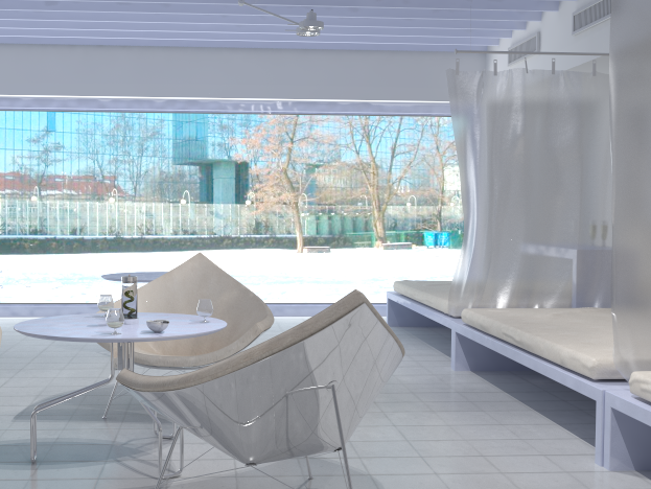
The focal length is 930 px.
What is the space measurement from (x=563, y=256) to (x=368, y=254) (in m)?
4.61

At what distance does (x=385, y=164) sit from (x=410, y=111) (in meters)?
1.69

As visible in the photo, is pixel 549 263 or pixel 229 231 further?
pixel 229 231

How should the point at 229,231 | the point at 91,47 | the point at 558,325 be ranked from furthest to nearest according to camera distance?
the point at 229,231 > the point at 91,47 > the point at 558,325

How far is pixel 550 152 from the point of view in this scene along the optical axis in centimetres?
587

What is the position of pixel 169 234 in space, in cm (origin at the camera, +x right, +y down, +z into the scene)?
(-171, -11, 1011)

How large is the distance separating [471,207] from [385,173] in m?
4.58

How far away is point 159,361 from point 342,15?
3.71 m

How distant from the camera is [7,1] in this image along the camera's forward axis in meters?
6.73

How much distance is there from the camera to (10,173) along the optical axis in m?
9.87

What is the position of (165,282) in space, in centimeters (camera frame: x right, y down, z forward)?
(-84, 20, 483)

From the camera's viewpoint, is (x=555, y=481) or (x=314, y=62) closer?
(x=555, y=481)

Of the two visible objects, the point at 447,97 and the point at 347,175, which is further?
the point at 347,175

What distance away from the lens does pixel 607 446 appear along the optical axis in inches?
142

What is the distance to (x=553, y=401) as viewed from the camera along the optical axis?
4879mm

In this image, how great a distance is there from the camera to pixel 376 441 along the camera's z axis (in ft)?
13.0

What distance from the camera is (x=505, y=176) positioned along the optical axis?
5.83 meters

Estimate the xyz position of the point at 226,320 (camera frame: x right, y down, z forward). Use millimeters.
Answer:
(-507, 387, 4707)

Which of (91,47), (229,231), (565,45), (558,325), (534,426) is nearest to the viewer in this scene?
(534,426)

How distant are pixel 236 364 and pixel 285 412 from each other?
0.25 metres

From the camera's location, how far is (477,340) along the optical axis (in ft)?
17.4

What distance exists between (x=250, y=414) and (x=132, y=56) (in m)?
6.16

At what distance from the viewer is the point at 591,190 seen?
19.4ft
